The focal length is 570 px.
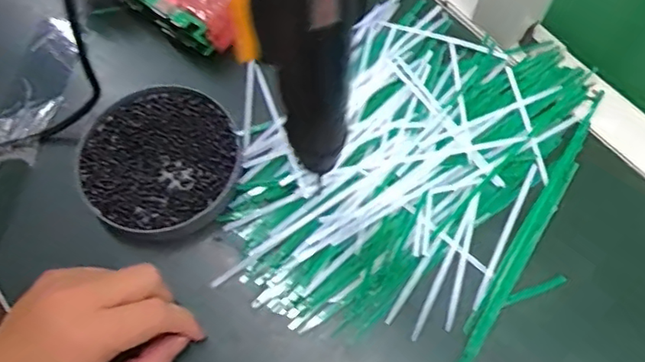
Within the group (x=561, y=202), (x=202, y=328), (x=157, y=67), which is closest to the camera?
(x=202, y=328)

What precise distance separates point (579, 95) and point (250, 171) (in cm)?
25.3

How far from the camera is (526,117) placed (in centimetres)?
42.0

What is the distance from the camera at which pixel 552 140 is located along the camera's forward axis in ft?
1.371

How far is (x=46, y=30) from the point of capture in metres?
0.473

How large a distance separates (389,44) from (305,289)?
20.4cm

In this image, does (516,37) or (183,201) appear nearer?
(183,201)

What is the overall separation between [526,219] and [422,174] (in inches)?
3.04

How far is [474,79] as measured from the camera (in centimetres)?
43.8

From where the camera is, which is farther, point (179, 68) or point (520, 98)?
point (179, 68)

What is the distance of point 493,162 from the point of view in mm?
407

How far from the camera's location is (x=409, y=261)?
0.385 meters

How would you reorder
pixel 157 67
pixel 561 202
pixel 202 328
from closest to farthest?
1. pixel 202 328
2. pixel 561 202
3. pixel 157 67

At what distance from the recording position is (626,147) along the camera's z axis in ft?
1.388

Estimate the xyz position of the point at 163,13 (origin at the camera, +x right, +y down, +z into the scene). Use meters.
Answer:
(-0.120, -0.127, 0.433)

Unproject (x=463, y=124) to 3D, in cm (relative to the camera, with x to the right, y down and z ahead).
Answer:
(10.2, -4.1, 41.6)

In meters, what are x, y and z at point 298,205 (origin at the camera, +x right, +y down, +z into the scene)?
(-0.017, 0.017, 0.398)

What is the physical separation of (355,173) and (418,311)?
0.336 ft

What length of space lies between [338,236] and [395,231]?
0.039 meters

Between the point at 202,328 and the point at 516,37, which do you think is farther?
the point at 516,37

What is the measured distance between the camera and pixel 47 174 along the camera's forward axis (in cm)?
43.9

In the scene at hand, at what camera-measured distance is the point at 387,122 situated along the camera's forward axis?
422 millimetres

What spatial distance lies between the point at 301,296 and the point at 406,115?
154mm
